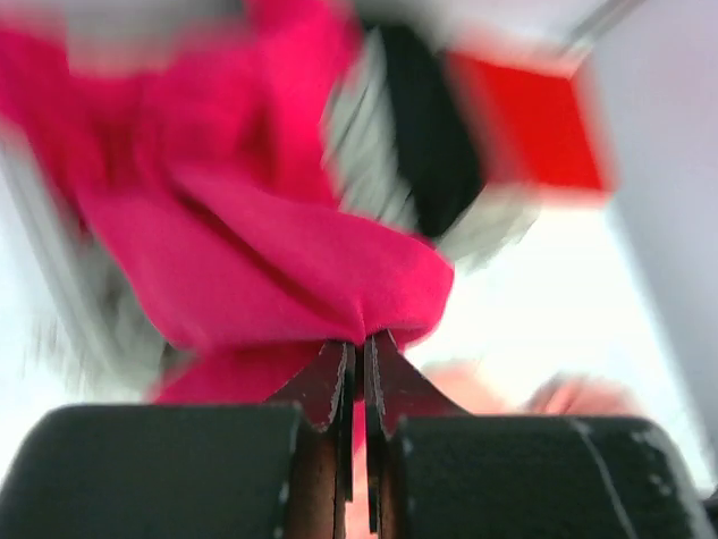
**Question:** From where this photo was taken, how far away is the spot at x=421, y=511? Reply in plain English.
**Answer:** The z-distance from the camera to the spot at x=421, y=511 is 0.031 m.

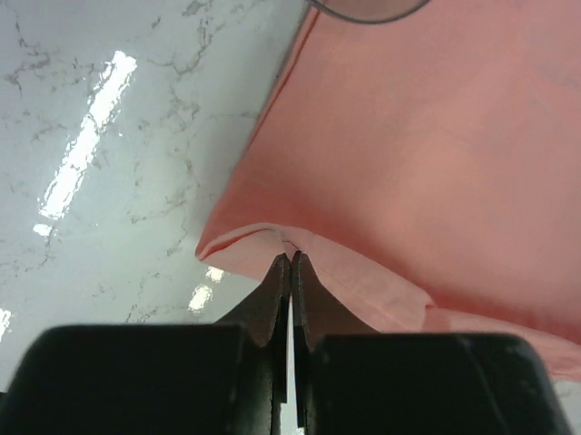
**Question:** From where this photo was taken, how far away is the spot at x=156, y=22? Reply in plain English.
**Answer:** The z-distance from the camera to the spot at x=156, y=22 is 0.189 m.

